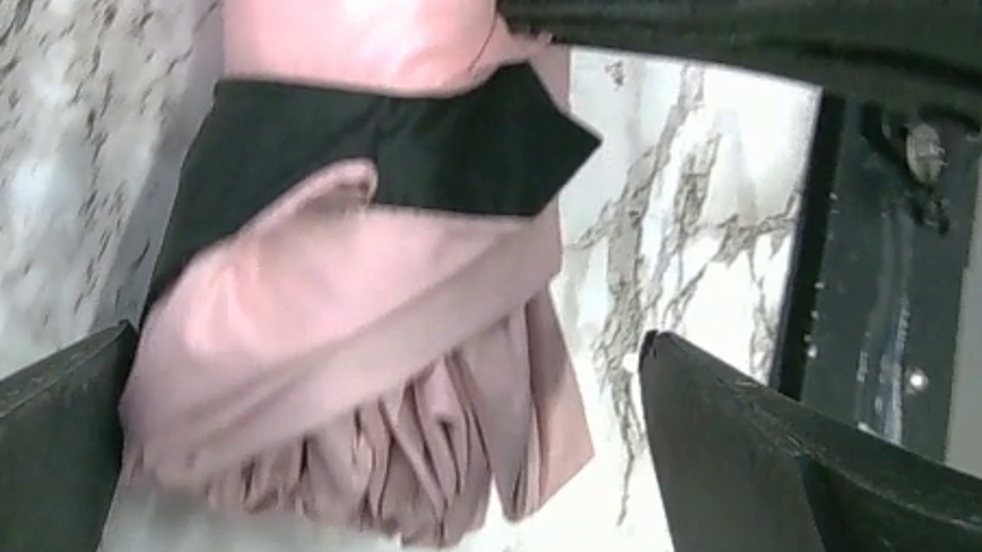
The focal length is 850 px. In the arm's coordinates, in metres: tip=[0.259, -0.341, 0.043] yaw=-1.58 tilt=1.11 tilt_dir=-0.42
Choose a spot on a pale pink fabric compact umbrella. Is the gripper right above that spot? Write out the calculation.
Pale pink fabric compact umbrella: at (353, 355)
Spot straight below the gripper: (382, 354)
Error right in the image ~ -0.016 m
Error up in the image ~ 0.001 m
Image right, in the arm's axes = (cos(yaw), sin(yaw)) = (cos(-1.58), sin(-1.58)) = (-0.009, -1.000)
Image up, in the arm's axes = (-sin(yaw), cos(yaw)) = (1.000, -0.009)
Move = error right * image right + error up * image up = -0.016 * (-0.009, -1.000) + 0.001 * (1.000, -0.009) = (0.001, 0.016) m
New position = tip + move = (0.259, -0.341) + (0.001, 0.016) = (0.260, -0.325) m
Length of the move = sqrt(0.001**2 + 0.016**2) = 0.016 m
Lined up (within 0.02 m)? 0.016 < 0.02, so yes
